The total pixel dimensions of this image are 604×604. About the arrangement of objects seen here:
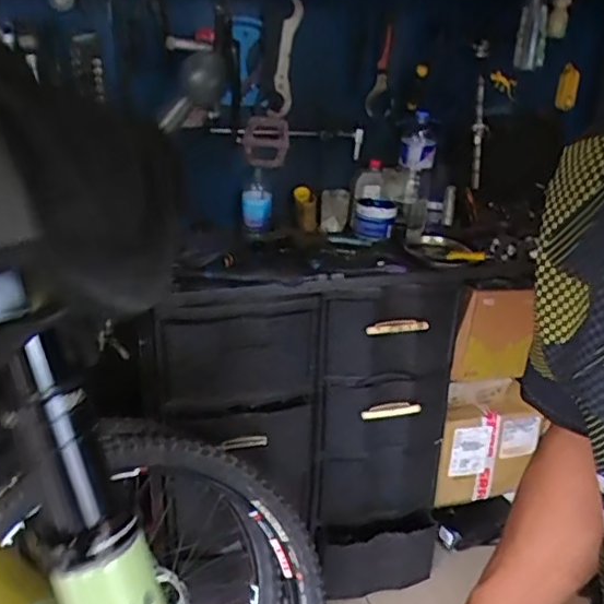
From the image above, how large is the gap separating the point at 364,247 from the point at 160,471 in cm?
68.3

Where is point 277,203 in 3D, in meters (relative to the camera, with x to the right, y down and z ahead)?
(-0.060, -0.246, 1.537)

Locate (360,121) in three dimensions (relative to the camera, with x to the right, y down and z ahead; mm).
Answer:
(150, -457, 1560)

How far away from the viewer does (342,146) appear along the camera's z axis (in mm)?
1563

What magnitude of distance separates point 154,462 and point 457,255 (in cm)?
80.5

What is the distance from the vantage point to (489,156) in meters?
1.630

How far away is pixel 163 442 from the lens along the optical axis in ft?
3.792

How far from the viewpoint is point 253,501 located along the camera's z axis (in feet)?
3.909

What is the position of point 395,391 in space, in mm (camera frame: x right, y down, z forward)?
(213, 203, 1407)

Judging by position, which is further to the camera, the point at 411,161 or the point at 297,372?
the point at 411,161

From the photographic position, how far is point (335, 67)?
4.913 feet

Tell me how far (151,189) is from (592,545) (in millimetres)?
435

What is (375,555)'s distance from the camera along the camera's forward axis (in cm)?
151.0

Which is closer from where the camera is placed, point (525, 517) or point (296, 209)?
point (525, 517)

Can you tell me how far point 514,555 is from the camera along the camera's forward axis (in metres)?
0.500

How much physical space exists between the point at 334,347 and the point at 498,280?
16.45 inches

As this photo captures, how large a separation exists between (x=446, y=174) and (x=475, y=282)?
14.12 inches

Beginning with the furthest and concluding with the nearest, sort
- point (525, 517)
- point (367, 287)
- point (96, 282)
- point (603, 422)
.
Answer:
1. point (367, 287)
2. point (525, 517)
3. point (603, 422)
4. point (96, 282)

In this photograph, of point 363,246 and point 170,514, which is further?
point 363,246

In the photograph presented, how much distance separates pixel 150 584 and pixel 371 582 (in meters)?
1.409

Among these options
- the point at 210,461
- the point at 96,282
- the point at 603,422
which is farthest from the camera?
the point at 210,461

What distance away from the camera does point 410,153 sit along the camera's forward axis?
1.495 m

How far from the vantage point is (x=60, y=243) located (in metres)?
0.200
